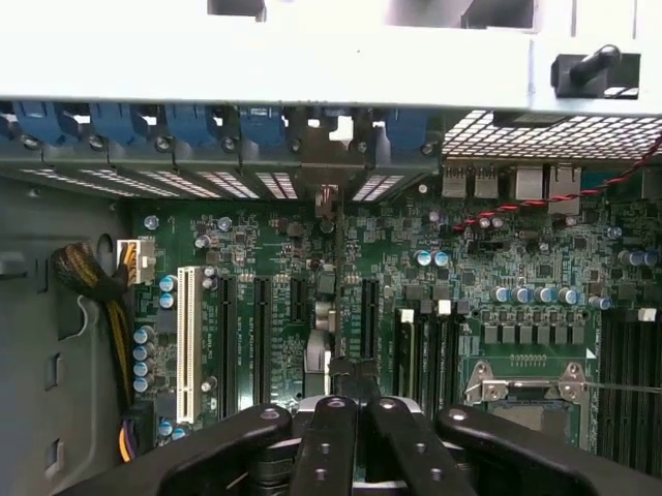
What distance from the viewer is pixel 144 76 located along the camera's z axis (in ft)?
0.277

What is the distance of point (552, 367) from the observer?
9.48 inches

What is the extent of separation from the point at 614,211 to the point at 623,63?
187 millimetres

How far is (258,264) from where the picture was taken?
23.6 centimetres

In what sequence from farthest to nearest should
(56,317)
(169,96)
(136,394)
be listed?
(136,394)
(56,317)
(169,96)

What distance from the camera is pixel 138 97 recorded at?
8.5cm

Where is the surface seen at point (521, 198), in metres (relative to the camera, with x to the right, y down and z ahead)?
(0.100, -0.028, 0.211)

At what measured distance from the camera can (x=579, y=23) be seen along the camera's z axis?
25.9 cm

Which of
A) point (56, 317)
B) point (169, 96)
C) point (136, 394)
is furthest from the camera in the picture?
point (136, 394)

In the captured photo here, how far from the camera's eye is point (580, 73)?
8.5cm

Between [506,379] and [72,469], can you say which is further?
[506,379]

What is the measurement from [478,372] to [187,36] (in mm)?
226

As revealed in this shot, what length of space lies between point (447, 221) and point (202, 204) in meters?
0.142

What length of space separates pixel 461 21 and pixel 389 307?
182 millimetres

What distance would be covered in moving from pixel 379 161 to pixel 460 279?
0.134 meters

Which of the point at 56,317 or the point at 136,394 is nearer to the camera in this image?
the point at 56,317

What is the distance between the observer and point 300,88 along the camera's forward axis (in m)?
0.085

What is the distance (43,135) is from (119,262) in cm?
9.8

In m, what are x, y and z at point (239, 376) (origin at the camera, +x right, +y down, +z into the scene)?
(-0.052, 0.072, 0.235)

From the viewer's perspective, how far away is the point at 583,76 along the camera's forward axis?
8.5 centimetres

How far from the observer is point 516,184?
0.691ft

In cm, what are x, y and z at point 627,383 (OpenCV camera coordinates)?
(17.7, 7.8, 24.0)

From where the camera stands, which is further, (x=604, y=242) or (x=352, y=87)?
(x=604, y=242)
